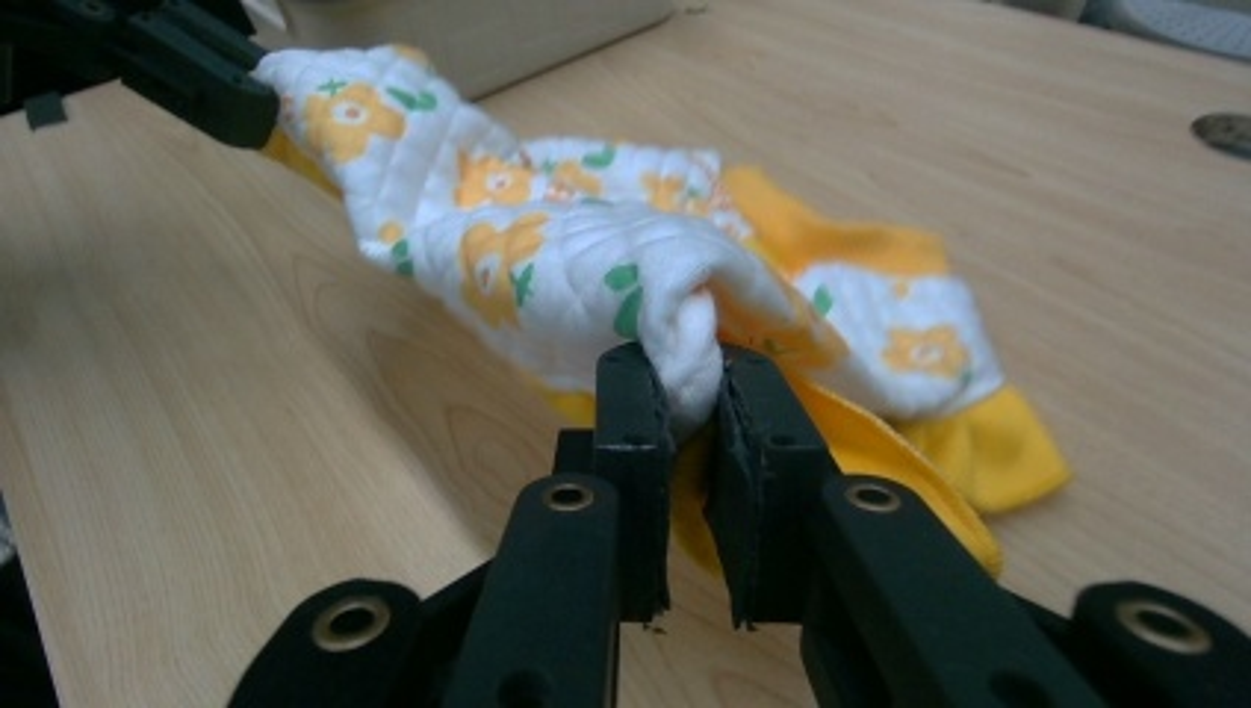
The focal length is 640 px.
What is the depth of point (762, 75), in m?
0.392
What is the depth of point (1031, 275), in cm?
26.1
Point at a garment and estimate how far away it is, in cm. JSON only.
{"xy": [588, 243], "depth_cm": 11.8}
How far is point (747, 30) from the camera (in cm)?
43.6
